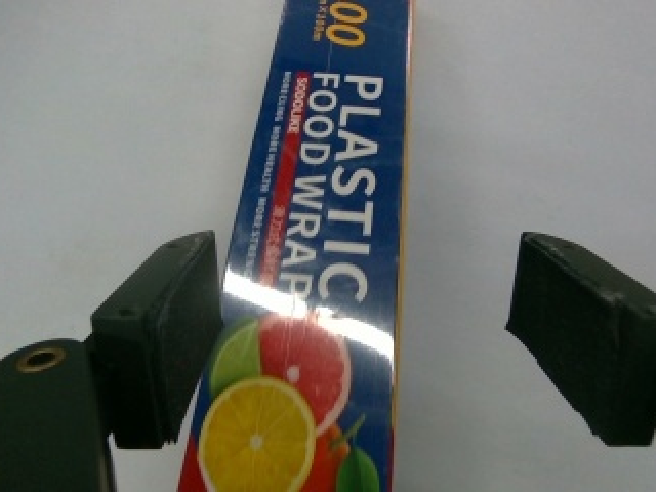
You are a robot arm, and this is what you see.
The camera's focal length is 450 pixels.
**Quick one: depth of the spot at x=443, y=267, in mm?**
188 mm

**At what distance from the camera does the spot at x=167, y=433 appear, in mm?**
75 mm

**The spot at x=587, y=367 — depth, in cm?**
7.5 cm

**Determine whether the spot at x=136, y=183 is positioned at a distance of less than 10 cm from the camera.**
no

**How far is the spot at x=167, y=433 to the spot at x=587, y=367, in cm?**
7.2 cm

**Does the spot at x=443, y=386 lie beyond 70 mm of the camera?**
yes

